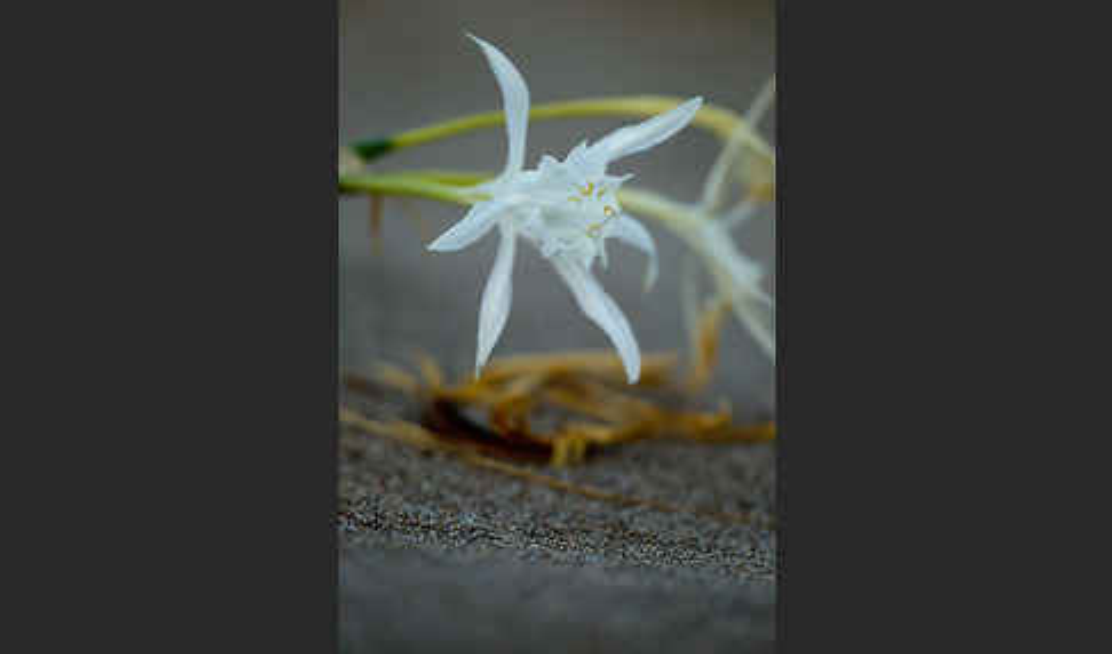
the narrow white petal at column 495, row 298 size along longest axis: 5 cm
